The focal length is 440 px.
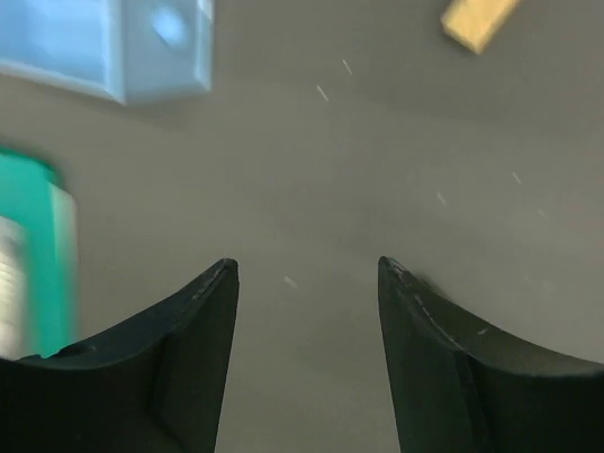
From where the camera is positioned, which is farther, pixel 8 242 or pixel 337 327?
pixel 8 242

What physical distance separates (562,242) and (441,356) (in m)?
0.188

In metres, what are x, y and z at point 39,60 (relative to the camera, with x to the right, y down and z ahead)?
(-0.197, -0.125, 0.323)

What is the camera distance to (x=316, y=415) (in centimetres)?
33.5

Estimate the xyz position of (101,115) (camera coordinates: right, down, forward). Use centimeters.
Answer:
(-15.8, -8.8, 34.2)

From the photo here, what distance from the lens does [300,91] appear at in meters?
0.264

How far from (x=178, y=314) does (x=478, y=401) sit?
0.063m

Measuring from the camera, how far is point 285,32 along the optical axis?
257mm

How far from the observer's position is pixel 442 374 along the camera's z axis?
7.5cm

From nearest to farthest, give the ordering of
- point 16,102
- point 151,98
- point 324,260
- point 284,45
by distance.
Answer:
point 284,45, point 324,260, point 151,98, point 16,102

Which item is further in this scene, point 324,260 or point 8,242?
point 8,242

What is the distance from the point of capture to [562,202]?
0.221 m

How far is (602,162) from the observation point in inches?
8.20

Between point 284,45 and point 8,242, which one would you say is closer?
point 284,45

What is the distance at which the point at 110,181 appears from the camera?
0.358m

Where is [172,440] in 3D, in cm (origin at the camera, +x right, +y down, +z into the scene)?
(-2.4, 4.0, 8.2)

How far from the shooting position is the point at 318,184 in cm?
27.7

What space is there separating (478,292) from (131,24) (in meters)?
0.241

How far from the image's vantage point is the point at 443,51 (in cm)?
22.4

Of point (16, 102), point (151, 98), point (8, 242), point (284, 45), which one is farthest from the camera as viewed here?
point (8, 242)

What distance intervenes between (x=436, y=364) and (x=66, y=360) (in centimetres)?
6.1

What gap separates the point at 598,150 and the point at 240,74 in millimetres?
205
